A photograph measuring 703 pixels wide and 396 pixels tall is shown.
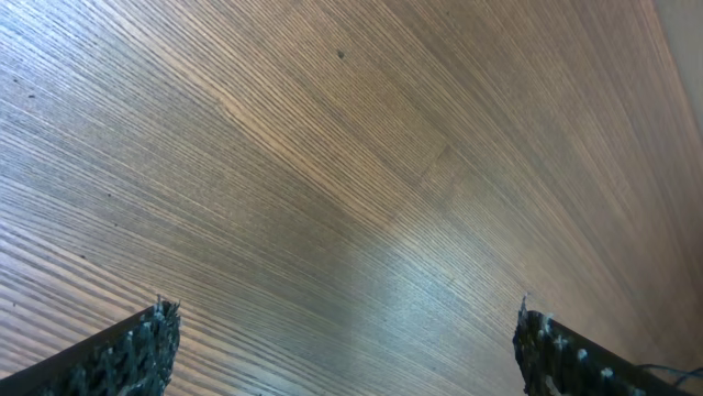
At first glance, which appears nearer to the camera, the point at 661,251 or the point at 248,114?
the point at 248,114

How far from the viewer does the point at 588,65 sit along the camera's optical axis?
368 millimetres

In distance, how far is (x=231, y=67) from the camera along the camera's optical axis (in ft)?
0.747

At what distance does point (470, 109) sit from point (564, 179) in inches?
6.37

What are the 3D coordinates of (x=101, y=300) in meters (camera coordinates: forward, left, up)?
(0.226, 0.161, -0.065)

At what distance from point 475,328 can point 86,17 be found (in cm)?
41.5

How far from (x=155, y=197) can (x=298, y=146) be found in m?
0.099

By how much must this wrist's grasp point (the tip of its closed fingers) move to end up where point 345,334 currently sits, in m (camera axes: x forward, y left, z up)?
(0.219, 0.005, -0.086)

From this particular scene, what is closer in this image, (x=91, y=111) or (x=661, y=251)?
(x=91, y=111)

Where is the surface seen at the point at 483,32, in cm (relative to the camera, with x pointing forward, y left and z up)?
(30.4, -11.3, 14.3)

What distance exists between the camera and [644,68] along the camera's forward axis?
408mm

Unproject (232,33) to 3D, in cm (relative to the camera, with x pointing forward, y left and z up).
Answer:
(22.3, 7.6, 10.4)

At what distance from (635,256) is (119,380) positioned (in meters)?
0.618

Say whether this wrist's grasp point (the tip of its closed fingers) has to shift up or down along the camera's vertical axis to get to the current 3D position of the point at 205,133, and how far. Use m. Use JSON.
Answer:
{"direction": "up", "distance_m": 0.076}

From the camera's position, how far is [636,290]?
1.711 feet

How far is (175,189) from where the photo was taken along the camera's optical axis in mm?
230

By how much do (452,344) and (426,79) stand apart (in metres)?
0.270

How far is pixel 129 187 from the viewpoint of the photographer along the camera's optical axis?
0.717 ft

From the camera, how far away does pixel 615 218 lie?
1.490 feet

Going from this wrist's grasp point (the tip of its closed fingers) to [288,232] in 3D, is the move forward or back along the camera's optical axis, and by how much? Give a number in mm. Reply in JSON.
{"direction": "forward", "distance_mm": 175}

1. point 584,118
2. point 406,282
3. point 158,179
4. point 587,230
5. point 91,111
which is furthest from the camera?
point 587,230

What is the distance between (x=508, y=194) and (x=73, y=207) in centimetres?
35.7

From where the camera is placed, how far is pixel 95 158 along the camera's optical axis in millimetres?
208

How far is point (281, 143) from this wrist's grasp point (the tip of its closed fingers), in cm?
18.0

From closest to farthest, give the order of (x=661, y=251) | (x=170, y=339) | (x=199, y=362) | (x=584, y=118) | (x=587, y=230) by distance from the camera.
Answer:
(x=170, y=339) → (x=199, y=362) → (x=584, y=118) → (x=587, y=230) → (x=661, y=251)

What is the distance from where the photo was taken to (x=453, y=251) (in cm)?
34.6

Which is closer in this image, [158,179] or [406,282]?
[158,179]
